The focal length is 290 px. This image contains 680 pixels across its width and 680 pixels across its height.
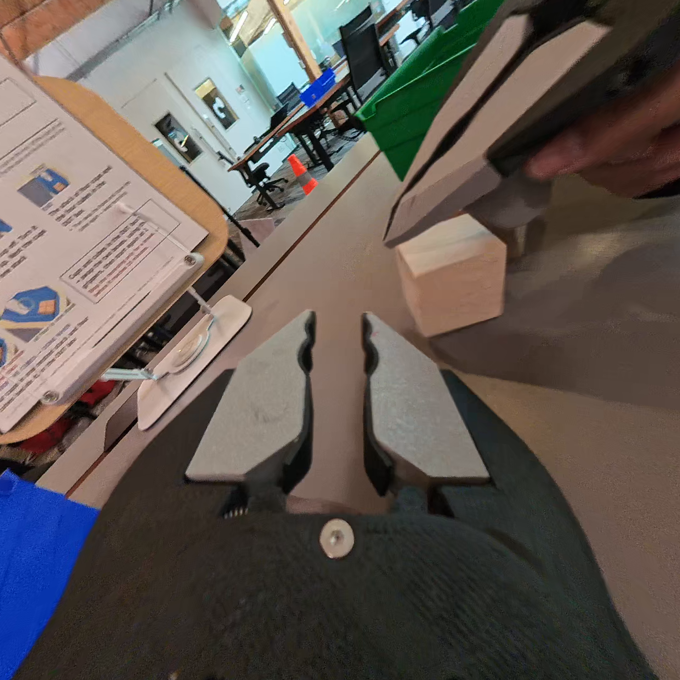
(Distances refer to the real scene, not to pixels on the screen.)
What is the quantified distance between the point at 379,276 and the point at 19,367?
0.370 m

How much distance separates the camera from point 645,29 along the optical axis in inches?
2.95

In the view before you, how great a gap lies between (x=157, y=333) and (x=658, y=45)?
5.343ft

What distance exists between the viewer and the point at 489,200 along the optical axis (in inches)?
5.30

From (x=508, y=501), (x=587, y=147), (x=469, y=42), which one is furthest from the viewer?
(x=469, y=42)

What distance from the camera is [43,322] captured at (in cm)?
28.9

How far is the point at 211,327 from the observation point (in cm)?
47.6

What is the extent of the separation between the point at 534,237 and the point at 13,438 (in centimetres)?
50.4

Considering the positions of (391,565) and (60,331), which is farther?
(60,331)

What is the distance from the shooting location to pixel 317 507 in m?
0.179

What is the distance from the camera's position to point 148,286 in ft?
1.038

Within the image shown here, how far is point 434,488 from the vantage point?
6.3 cm

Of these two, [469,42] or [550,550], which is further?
[469,42]

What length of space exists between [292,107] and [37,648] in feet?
17.709

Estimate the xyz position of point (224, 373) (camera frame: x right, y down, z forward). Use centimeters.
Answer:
(-3.7, 1.1, 9.3)

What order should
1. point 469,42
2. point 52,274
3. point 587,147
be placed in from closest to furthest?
point 587,147, point 52,274, point 469,42

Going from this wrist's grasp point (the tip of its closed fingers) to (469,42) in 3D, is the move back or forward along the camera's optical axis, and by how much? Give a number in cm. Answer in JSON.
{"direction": "forward", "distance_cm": 23.5}

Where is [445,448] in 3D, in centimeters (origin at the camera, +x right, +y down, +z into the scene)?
(2.6, 2.6, 7.0)

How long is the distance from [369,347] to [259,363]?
0.040 meters

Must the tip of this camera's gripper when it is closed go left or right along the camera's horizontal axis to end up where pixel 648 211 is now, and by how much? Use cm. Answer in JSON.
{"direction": "right", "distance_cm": 19.0}

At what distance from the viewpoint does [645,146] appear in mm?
115

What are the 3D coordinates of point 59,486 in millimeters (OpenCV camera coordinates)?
(-427, 223, 435)

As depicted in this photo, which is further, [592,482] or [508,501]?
[592,482]

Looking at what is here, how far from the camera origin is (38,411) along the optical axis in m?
0.288

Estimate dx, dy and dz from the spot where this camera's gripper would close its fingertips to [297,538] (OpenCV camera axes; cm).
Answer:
(-0.7, 4.9, -10.3)

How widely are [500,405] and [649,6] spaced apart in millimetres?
147

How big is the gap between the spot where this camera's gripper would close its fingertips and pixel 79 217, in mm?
330
